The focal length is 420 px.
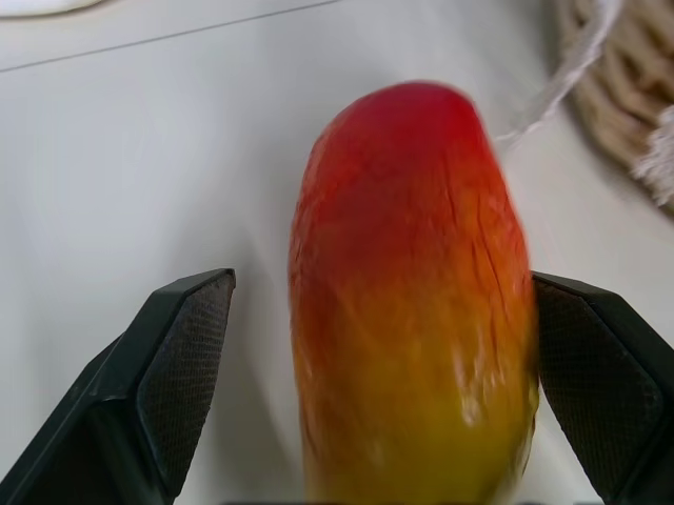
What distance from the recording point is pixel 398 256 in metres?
0.069

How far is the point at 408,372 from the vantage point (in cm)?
6.3

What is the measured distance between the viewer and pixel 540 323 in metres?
0.089

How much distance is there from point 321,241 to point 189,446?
0.043 meters

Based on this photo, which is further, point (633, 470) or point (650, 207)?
point (650, 207)

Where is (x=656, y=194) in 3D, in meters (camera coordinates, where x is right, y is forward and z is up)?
(0.099, 0.127, 0.019)

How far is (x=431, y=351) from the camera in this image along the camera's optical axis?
63 mm

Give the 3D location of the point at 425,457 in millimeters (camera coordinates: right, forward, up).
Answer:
(13, 61, -30)

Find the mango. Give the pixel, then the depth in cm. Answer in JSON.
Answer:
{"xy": [411, 305], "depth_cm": 6.5}

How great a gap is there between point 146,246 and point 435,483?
108mm

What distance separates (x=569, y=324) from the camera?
0.256 feet

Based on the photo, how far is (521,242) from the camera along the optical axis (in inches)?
3.09

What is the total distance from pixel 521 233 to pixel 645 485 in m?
0.044

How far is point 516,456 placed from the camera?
0.067 meters

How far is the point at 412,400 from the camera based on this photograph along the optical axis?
0.062 m

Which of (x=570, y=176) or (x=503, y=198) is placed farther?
(x=570, y=176)

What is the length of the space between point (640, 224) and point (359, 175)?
110mm
